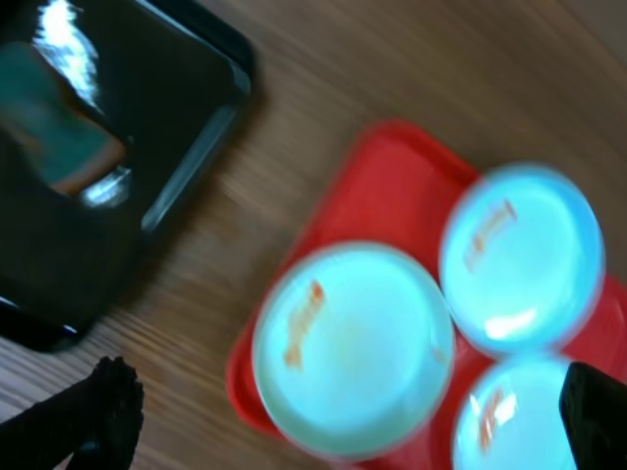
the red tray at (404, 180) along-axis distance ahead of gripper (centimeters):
31.6
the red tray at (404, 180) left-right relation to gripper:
right
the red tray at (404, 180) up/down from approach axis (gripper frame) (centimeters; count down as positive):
5.8
